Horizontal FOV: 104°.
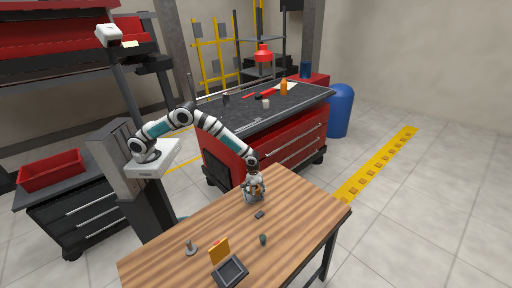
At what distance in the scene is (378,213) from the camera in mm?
2095

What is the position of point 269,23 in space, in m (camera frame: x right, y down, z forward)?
(0.376, -3.358, 5.662)

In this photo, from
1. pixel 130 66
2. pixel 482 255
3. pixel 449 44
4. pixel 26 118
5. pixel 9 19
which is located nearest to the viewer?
pixel 482 255

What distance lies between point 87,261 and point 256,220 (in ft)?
6.021

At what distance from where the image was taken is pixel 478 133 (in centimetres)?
320.3

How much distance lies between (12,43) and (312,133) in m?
3.298

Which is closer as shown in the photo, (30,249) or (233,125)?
(233,125)

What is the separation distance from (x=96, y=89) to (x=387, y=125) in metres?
5.507

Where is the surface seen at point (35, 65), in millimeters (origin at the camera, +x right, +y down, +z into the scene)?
(-2326, -828, 2144)

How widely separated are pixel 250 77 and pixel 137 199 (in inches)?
169.43

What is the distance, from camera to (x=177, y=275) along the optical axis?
0.909 meters

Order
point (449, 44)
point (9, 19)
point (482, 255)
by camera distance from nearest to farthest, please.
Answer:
point (482, 255) < point (9, 19) < point (449, 44)

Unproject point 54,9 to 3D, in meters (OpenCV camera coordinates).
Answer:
(-1.998, -1.334, 2.015)

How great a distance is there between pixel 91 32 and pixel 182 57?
1.527m

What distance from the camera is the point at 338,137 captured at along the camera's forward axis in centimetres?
331.9

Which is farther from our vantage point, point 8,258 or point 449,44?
point 449,44

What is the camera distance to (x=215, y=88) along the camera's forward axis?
5626mm

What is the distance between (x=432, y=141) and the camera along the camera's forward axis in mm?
3100

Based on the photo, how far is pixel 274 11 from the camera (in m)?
5.383

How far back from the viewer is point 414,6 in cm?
331.7

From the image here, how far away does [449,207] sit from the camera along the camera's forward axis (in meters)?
2.102

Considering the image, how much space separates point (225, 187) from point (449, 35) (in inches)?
160.51

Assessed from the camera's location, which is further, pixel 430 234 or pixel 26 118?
pixel 26 118
